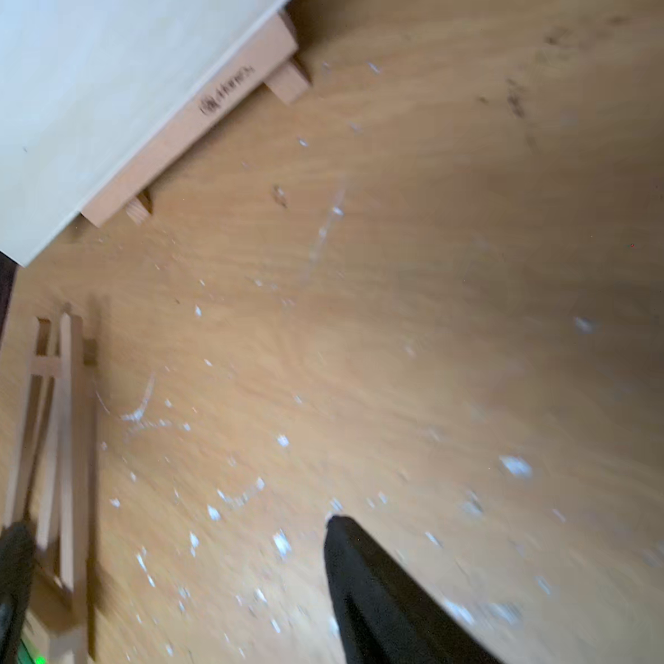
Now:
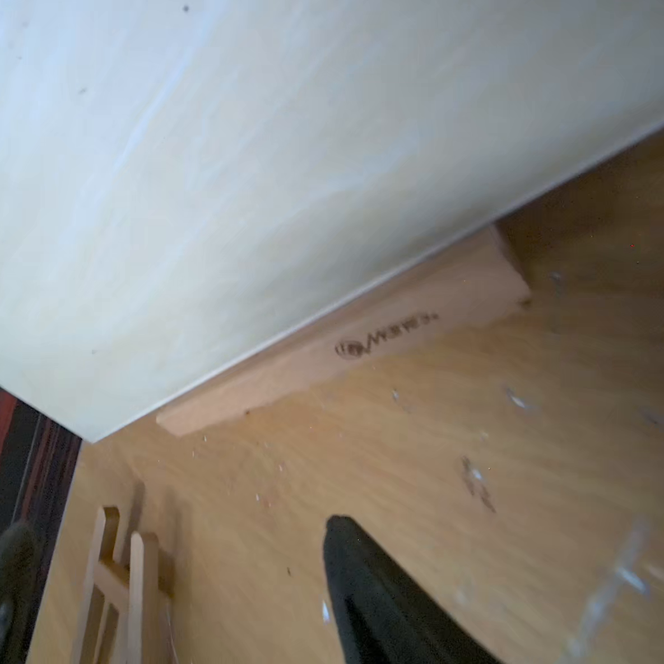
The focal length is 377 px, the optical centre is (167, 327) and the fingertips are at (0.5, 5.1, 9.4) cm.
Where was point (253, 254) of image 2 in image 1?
[145, 37]
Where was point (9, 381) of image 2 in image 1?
out of view
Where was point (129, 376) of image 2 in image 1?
[56, 176]
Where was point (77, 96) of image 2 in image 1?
out of view
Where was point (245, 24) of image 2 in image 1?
out of view
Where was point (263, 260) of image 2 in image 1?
[153, 42]
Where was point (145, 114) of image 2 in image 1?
out of view
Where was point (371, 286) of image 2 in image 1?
[221, 63]
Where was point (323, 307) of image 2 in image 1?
[193, 85]
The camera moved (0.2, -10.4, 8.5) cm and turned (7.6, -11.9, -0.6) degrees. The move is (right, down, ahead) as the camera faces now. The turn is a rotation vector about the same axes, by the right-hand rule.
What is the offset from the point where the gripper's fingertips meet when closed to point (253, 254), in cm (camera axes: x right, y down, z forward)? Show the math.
Match in image 1: (145, 37)
Lens distortion: small, but non-square pixels can throw off triangulation
Depth: about 16.8 cm
Right of the camera: about 3.8 cm
Down from the camera: about -3.0 cm
Offset = (right, down, depth) - fingertips = (3.8, -3.0, 16.8) - (0.5, 5.1, 9.4) = (3.3, -8.1, 7.4) cm
Would closing now pinch that exact spot? no
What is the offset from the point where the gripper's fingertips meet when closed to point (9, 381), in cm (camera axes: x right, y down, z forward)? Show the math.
Match in image 1: out of view, so can't triangulate
Depth: about 31.0 cm
Right of the camera: about -13.0 cm
Down from the camera: about 4.1 cm
Offset = (right, down, depth) - fingertips = (-13.0, 4.1, 31.0) - (0.5, 5.1, 9.4) = (-13.5, -1.0, 21.6) cm
Would closing now pinch that exact spot? no
